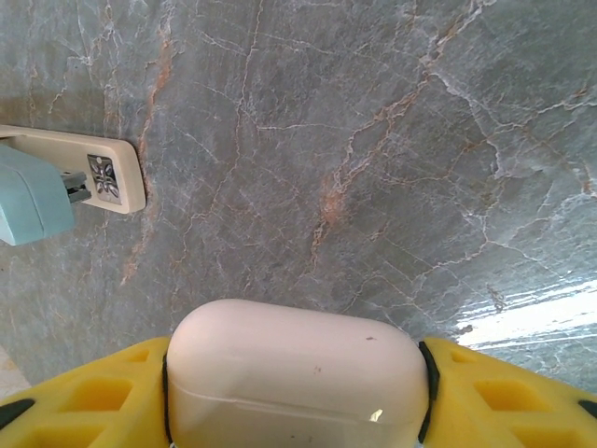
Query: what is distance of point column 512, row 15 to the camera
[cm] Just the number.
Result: 9.9
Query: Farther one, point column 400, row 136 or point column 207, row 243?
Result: point column 207, row 243
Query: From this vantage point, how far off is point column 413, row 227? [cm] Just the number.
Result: 13.7
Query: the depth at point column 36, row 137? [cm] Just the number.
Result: 21.8
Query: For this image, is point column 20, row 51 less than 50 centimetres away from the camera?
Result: Yes.
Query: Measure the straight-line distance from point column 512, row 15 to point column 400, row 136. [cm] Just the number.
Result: 4.5
